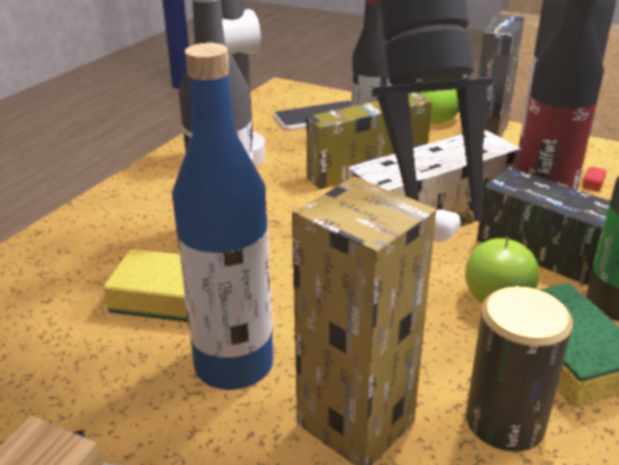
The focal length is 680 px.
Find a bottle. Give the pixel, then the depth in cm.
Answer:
(566, 87), 75.8 cm

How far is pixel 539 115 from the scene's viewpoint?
79.1 cm

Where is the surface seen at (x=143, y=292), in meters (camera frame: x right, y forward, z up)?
(-0.167, 0.684, -0.060)

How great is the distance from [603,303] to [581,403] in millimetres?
139

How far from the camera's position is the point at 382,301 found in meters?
0.459

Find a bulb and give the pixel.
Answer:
[450, 224]

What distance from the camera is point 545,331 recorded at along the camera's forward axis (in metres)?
0.499

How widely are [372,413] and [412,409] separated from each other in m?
0.070

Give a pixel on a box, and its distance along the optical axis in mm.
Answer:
(360, 316), 465 mm

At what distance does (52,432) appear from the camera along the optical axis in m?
0.429

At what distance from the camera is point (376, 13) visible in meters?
0.926

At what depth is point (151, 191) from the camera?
924mm

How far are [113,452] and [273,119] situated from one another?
2.228ft

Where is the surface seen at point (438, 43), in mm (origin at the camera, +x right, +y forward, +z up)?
(92, 484, 135)

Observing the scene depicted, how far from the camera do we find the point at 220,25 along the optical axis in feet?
2.246

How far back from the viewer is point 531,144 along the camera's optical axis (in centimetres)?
81.5

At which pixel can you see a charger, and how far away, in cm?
(594, 179), 90.5 cm

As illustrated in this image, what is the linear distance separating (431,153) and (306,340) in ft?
1.351
